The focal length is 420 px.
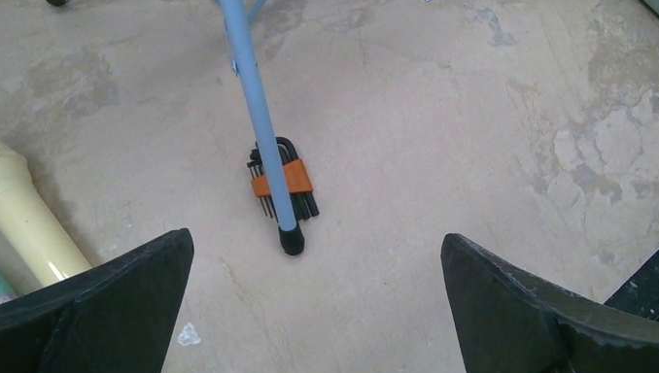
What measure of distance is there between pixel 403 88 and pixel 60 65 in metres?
0.342

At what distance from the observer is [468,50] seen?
0.436 m

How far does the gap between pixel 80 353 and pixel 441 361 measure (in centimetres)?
29.8

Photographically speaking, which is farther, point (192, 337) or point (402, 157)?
point (402, 157)

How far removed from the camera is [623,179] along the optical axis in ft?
1.276

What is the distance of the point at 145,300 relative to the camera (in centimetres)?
11.3

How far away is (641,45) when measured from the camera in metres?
0.446

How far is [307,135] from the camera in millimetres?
394

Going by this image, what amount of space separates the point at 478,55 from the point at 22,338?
44.9 centimetres

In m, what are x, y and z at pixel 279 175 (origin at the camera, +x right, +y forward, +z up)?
(-0.036, 0.307, 0.008)

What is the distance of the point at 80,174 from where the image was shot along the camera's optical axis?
0.372 meters

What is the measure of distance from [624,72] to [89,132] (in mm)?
542

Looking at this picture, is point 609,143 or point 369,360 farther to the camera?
point 609,143

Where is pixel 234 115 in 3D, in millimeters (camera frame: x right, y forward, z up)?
(-90, 399, 68)

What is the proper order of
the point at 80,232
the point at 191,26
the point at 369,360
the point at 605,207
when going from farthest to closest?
the point at 191,26, the point at 605,207, the point at 80,232, the point at 369,360

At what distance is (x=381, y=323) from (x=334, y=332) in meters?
0.038

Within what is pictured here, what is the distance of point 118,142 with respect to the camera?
1.263ft

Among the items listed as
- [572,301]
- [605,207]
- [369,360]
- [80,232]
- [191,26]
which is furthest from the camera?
[191,26]

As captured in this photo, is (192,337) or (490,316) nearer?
(490,316)

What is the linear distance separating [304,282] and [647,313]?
288 millimetres

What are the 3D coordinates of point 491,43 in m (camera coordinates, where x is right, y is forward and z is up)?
(0.174, 0.440, 0.154)

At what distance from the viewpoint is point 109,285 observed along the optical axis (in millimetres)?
96

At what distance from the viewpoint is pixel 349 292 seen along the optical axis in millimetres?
344
